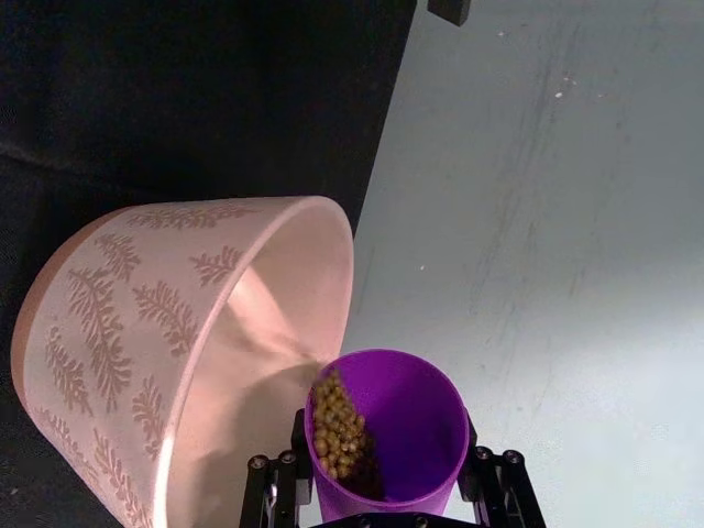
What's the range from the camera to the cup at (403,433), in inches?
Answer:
Approx. 6.6 in
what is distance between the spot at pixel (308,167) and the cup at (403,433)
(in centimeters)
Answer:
Approx. 20.9 cm
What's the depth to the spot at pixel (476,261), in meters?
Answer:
Approx. 0.713 m
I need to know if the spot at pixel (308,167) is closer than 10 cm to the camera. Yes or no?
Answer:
No
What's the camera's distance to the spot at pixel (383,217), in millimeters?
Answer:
Approx. 757 mm
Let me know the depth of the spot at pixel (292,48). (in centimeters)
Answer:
Approx. 25.5 cm
